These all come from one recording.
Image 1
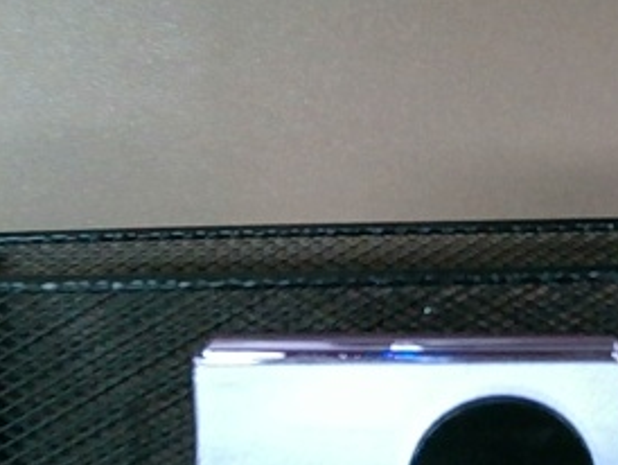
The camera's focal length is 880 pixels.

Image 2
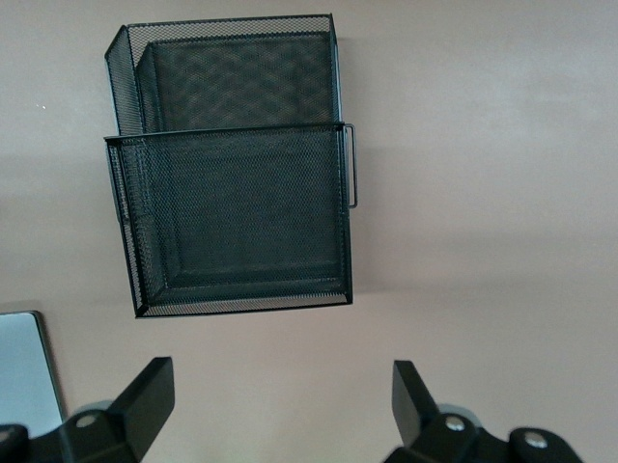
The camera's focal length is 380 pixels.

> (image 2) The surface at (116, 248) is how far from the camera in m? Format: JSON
{"value_m": 0.555}
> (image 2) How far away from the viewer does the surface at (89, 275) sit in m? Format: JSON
{"value_m": 0.562}
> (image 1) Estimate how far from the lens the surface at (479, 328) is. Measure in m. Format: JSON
{"value_m": 0.220}
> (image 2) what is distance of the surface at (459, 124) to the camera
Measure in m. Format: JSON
{"value_m": 0.529}
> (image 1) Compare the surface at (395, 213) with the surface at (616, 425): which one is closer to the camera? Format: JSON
{"value": "surface at (616, 425)"}
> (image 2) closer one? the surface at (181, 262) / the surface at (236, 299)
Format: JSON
{"value": "surface at (236, 299)"}
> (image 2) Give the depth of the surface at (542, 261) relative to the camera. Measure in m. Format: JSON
{"value_m": 0.573}
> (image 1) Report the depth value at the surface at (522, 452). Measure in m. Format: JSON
{"value_m": 0.144}
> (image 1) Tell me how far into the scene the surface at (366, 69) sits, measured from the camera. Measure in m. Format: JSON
{"value_m": 0.223}
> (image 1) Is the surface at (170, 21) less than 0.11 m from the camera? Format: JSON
{"value": false}
